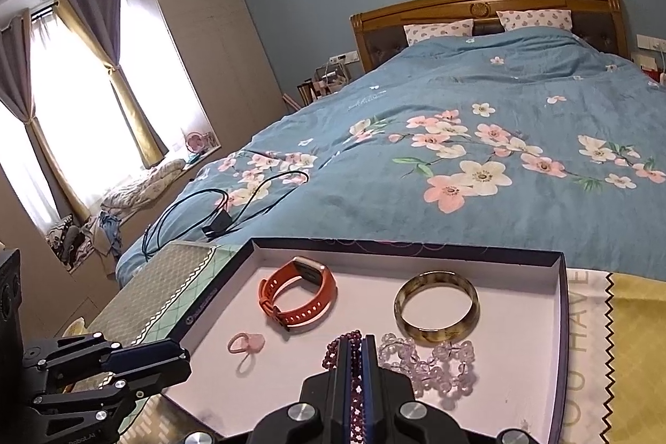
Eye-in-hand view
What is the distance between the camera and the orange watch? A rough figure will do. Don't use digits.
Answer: Eleven inches
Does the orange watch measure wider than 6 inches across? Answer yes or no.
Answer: No
